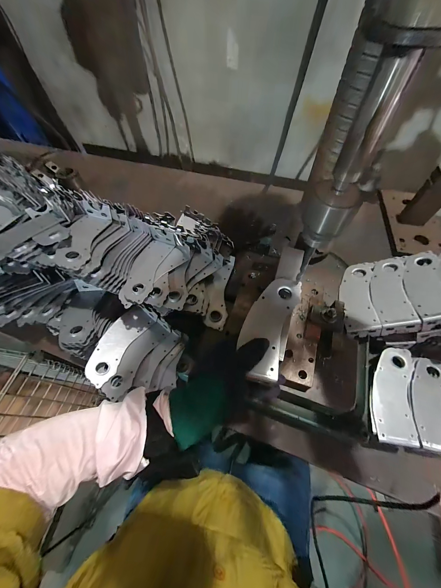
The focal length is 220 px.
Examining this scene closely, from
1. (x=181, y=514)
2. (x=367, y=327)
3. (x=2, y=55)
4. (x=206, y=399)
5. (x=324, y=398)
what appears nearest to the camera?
(x=206, y=399)

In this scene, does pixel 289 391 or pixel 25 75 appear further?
pixel 25 75

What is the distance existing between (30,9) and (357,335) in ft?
5.772

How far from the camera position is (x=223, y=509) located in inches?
13.32

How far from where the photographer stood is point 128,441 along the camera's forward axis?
0.234 meters

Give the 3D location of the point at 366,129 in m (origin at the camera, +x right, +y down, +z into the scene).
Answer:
(0.116, -0.131, 0.173)

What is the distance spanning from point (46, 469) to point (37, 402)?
2.131 ft

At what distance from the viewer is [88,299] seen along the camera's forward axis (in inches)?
19.69

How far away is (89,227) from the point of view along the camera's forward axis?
1.507 feet

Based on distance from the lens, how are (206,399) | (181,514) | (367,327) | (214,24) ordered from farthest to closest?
1. (214,24)
2. (367,327)
3. (181,514)
4. (206,399)

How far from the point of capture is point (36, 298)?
20.01 inches

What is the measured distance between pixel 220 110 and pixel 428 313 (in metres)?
1.141

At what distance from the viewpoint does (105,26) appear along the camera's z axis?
2.974ft

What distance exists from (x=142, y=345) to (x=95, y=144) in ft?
5.110

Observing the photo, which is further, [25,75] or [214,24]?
[25,75]

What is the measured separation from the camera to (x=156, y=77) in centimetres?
96.3

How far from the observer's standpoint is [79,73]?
3.648 ft

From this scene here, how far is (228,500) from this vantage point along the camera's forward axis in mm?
351

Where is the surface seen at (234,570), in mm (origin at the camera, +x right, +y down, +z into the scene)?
(14, 267, 211)

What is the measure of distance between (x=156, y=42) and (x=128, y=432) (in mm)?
1335

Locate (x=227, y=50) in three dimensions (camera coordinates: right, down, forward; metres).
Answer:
(0.027, -0.949, 0.850)

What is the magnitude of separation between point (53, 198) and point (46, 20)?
1117 mm

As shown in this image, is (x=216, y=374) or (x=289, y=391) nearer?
(x=216, y=374)
